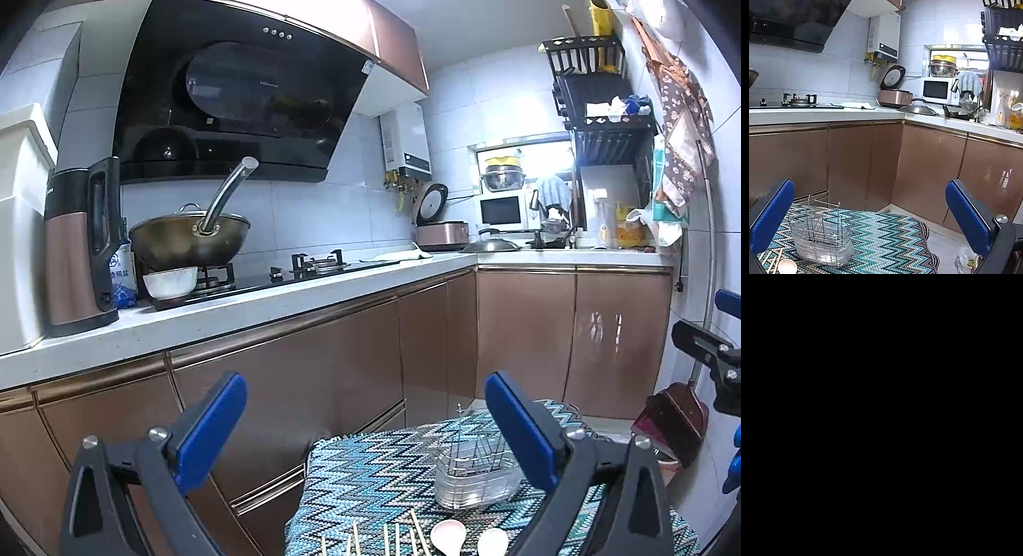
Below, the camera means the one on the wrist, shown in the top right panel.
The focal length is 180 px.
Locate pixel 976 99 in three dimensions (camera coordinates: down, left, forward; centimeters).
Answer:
(-29.2, -73.0, 127.4)

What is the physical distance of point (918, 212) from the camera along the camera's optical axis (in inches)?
47.39

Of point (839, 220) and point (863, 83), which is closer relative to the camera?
point (839, 220)

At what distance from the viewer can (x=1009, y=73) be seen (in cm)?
116.7

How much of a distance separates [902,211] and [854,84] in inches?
44.94

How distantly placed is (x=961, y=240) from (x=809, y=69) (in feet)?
5.267

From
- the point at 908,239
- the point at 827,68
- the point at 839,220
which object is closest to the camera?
the point at 908,239

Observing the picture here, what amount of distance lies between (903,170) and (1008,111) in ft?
3.181

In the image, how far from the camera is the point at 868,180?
41.38 inches

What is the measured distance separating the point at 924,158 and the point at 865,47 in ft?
3.724

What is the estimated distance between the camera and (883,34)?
1.457 metres

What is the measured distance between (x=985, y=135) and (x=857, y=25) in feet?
4.537

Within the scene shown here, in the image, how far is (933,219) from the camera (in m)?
1.128

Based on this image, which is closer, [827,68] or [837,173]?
[837,173]

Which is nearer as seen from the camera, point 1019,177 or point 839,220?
point 839,220

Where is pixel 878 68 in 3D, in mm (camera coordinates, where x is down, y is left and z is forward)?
(-678, 66, 1682)

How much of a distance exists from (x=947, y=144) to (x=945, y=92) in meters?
0.667

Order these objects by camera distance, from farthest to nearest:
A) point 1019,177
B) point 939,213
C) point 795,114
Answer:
1. point 939,213
2. point 1019,177
3. point 795,114

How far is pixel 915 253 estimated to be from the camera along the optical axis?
43.1 cm

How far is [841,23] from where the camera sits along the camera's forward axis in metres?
1.251

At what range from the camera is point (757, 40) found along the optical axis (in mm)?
738

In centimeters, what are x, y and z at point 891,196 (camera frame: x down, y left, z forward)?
(46.3, -5.1, 133.3)

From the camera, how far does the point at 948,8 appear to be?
4.550ft
